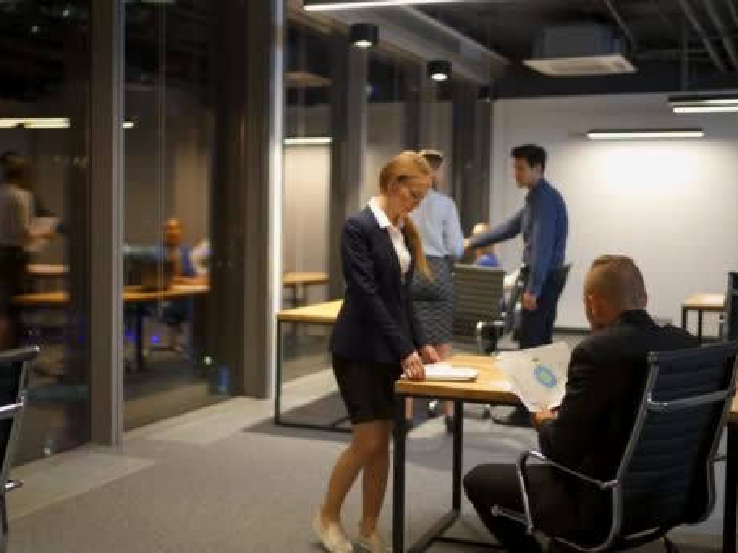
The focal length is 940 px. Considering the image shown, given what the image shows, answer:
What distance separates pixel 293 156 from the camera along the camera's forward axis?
721 cm

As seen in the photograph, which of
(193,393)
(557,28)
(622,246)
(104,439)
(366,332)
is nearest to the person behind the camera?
(366,332)

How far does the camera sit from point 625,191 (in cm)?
1134

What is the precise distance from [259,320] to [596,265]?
419 cm

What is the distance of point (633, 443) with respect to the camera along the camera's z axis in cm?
255

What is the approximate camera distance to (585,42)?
372 inches

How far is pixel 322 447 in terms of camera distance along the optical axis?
17.6 feet

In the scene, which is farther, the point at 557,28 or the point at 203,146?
the point at 557,28

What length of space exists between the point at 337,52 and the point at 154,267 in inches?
112

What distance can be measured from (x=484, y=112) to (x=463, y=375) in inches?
346

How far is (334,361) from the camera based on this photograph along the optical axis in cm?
352

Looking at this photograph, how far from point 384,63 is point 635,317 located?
6607 millimetres

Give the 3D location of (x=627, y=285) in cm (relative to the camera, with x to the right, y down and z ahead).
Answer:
(74, 3, 270)

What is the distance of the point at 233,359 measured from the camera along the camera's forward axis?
6739 mm

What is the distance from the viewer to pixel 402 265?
3.61 meters

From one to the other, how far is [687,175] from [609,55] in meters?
2.49

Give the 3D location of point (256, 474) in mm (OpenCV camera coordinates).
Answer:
(-569, 1004, 4784)

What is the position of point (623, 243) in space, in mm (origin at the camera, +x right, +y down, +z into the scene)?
(3075, -400, 11375)

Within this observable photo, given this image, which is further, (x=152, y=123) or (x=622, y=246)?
(x=622, y=246)

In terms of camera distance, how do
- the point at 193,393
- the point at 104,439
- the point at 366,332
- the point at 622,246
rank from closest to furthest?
the point at 366,332, the point at 104,439, the point at 193,393, the point at 622,246

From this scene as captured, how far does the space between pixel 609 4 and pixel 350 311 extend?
570 cm

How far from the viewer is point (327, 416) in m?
6.22
